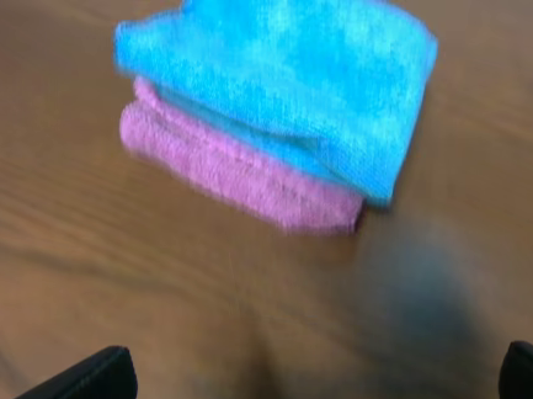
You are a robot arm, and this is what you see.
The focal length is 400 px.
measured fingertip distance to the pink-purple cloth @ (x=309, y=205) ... 12.7 centimeters
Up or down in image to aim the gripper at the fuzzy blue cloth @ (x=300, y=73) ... up
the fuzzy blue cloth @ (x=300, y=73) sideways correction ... left by 0.5 centimeters
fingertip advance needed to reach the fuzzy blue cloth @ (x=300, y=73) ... 16.0 centimeters
